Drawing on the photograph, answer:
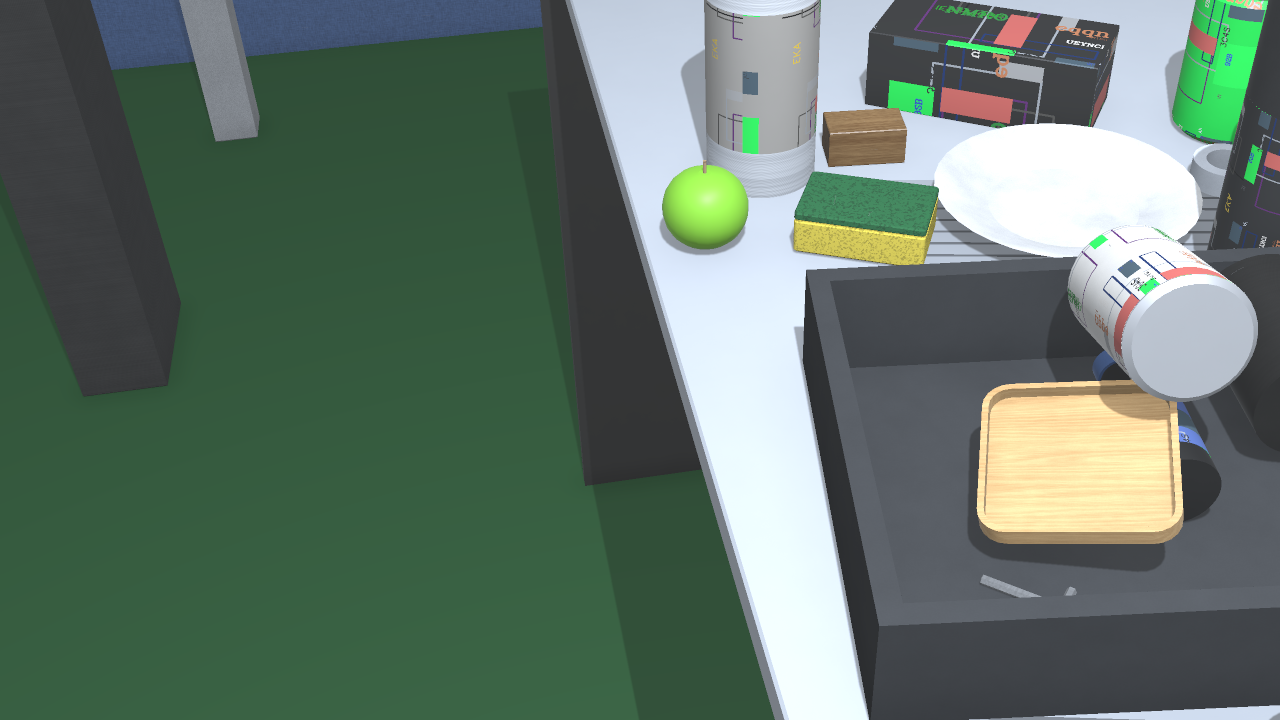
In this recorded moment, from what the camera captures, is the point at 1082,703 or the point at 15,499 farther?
the point at 15,499

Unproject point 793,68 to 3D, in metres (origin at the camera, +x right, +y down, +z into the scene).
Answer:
(0.115, -0.219, 1.062)

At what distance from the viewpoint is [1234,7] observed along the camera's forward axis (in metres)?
1.086

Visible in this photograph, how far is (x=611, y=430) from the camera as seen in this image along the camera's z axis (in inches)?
85.88

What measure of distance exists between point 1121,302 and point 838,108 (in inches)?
19.69

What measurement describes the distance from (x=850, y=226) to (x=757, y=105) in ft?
0.405

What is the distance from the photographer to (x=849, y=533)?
2.514ft

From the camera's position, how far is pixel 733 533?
0.836 meters

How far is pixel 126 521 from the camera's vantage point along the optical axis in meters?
2.224

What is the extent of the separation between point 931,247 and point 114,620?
58.19 inches

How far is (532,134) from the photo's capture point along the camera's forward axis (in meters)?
3.142

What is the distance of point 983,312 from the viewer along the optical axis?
0.920 meters

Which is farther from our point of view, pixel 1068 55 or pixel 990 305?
pixel 1068 55

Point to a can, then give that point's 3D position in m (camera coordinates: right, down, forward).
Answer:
(1162, 313), at (0.282, -0.025, 0.763)

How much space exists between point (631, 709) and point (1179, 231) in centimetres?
111.1

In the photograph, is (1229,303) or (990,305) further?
(990,305)

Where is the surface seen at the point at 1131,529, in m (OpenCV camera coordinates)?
(0.262, 0.090, 0.756)

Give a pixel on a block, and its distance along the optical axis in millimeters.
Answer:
(864,137), 1143 millimeters

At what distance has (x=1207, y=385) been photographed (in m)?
0.778
